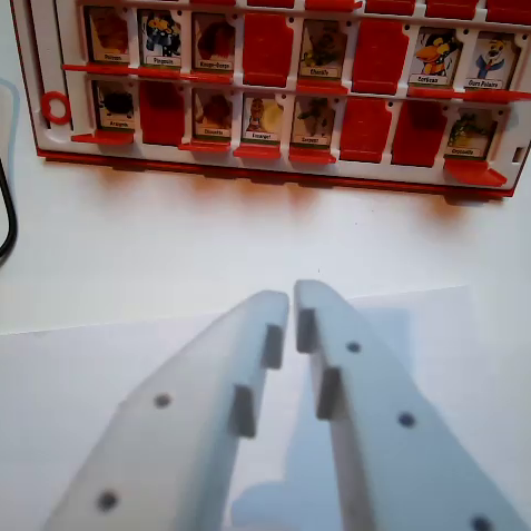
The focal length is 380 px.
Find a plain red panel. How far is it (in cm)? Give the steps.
Pixel: (161, 111)
Endpoints: (140, 113), (184, 113)
Apparent size = 184 - 140 = 44 px
True size: about 2.7 cm
Depth = focal length * true size / apparent size = 380 * 2.7 / 44 = 23.3 cm
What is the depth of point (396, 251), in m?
0.24
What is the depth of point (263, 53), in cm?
21.8
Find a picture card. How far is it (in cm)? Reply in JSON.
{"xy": [114, 108], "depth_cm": 24.0}
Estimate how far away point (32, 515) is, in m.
0.17
